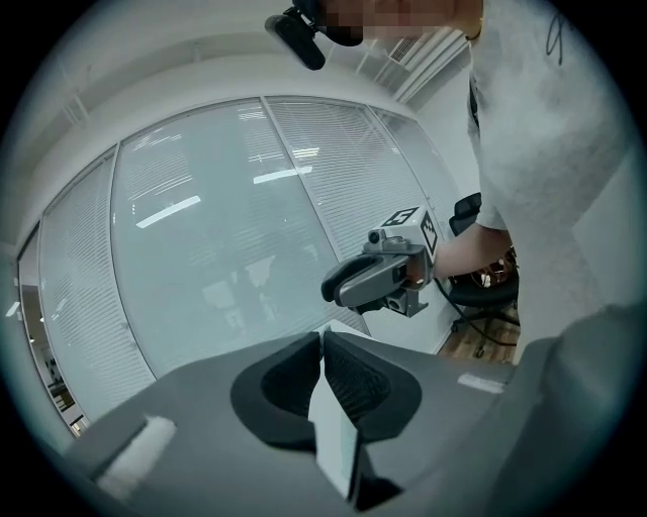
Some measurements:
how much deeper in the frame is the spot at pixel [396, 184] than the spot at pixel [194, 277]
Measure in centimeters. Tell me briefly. Roughly 52.2 cm.
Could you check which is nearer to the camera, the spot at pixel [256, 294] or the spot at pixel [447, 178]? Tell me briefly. The spot at pixel [256, 294], it seems.
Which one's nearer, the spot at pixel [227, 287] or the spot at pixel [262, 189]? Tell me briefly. The spot at pixel [227, 287].
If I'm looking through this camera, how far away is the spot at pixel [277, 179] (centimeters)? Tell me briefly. About 72.7 cm from the camera.
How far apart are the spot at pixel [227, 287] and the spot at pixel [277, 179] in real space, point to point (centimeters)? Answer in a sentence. It comes to 58.0 cm.
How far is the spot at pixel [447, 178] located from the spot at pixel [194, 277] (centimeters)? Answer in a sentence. It's about 259.1 cm.
